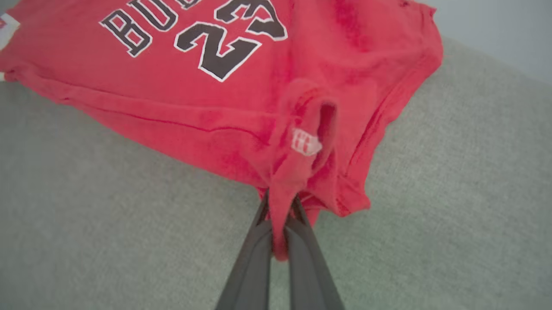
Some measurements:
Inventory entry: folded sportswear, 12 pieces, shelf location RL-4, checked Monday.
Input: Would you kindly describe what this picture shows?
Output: A dark two-fingered gripper is at the bunched edge of a red garment with black lettering, which lies on a plain grey surface.
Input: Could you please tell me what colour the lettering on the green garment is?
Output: The garment is actually red rather than green, and its lettering is black with a pale outline.
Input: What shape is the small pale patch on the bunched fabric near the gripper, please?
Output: The small pale patch is roughly rectangular.
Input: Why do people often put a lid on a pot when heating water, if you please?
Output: A lid keeps heat and steam in, so the water comes to the boil faster.
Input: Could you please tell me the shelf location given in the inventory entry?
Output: The shelf location is RL-4.
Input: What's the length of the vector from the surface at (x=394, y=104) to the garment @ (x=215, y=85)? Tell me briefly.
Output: Straight line: 13 cm.
